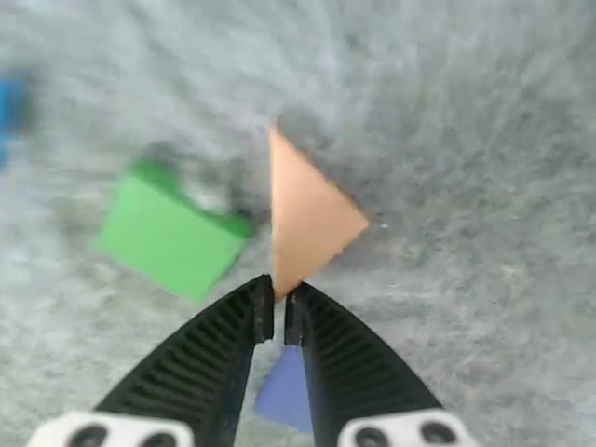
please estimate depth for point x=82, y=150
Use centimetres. 11.4cm.
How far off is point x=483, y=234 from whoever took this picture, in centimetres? 11.5cm.
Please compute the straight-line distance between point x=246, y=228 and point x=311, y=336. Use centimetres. 3.5cm.
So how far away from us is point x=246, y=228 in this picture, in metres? 0.119m.
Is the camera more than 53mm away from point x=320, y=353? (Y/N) Y.
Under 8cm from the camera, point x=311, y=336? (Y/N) N.
